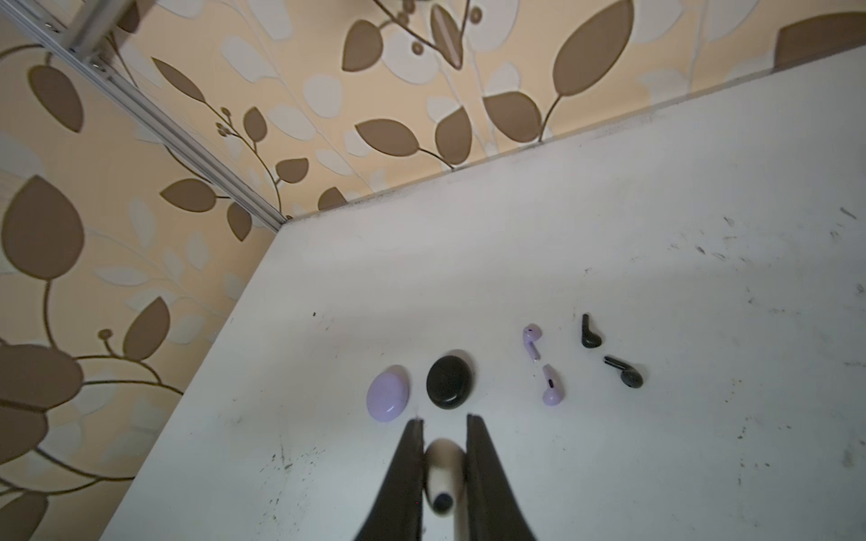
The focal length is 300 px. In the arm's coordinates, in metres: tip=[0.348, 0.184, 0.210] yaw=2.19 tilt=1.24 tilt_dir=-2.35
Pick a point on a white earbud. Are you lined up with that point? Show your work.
White earbud: pixel (440, 472)
Spot straight below the gripper: (561, 503)
Gap right in the image ≈ 0.008 m, ignoring height (the point only appears left of the landing spot because of the viewpoint)
Gap up in the image ≈ -0.012 m, ignoring height (the point only appears above the landing spot because of the viewpoint)
Image right, in the arm's axes = (cos(yaw), sin(yaw)) = (cos(2.19), sin(2.19)) = (-0.580, 0.814)
Image up, in the arm's axes = (-sin(yaw), cos(yaw)) = (-0.814, -0.580)
Move = gap right × image right + gap up × image up = 0.008 × (-0.580, 0.814) + (-0.012) × (-0.814, -0.580) = (0.005, 0.013) m
Goal = tip + move = (0.348, 0.184) + (0.005, 0.013) = (0.353, 0.197) m
Length of the move = √(0.005² + 0.013²) = 0.014 m
Lined up (within 0.02 m)? 0.014 < 0.02, so yes
